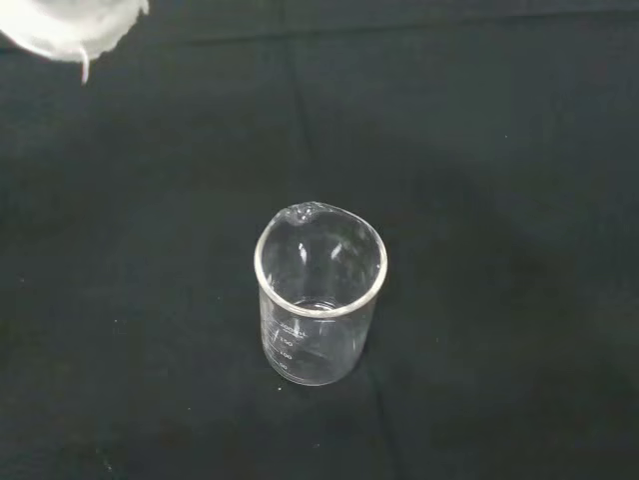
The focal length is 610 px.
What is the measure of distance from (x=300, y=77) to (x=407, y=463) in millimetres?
332

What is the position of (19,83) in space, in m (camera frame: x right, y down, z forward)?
(-0.246, -0.128, 0.501)

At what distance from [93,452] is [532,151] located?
389mm

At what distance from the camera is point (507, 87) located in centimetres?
54.5

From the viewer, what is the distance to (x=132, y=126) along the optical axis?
19.03 inches

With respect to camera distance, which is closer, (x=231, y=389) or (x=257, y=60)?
(x=231, y=389)

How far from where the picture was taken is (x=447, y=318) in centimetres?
40.5

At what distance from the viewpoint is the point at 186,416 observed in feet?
1.16

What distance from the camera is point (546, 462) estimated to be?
35.6cm

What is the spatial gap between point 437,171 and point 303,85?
0.14 meters

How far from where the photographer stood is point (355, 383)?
37.4cm

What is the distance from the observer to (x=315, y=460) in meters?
0.35

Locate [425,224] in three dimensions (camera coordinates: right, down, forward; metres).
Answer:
(0.076, -0.012, 0.449)

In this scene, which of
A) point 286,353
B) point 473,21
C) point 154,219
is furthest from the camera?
point 473,21

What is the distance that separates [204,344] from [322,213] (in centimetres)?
11.8

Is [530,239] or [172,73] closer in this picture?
[530,239]

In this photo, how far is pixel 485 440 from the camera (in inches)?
14.17

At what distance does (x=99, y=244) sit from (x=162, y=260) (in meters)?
0.04

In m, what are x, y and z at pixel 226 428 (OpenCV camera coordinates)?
(-0.055, 0.108, 0.352)

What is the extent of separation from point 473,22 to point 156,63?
30.4 cm

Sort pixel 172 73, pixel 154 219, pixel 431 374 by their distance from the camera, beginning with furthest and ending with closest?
pixel 172 73 → pixel 154 219 → pixel 431 374

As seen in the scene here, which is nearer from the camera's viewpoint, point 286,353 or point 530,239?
point 286,353

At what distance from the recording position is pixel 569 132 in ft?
1.70
